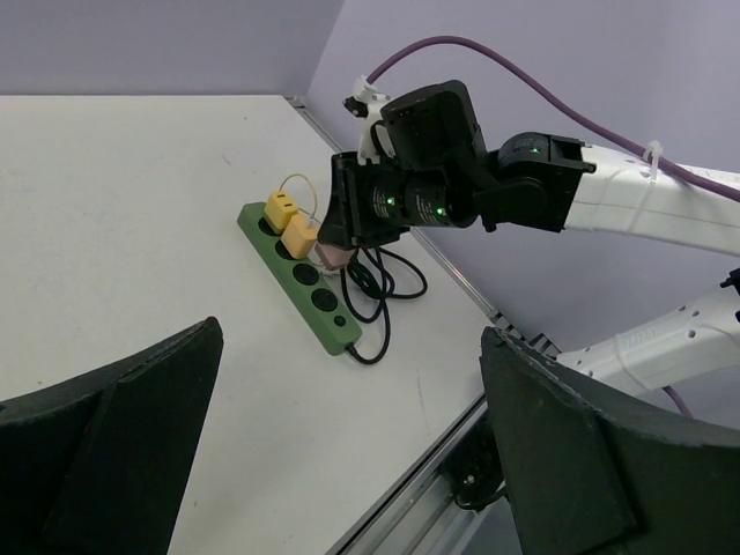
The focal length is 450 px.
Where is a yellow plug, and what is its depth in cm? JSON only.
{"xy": [298, 236], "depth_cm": 59.1}
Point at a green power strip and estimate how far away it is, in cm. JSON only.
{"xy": [309, 291], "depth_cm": 59.3}
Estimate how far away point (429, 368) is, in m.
0.65
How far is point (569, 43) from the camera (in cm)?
65.7
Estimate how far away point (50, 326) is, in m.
0.44
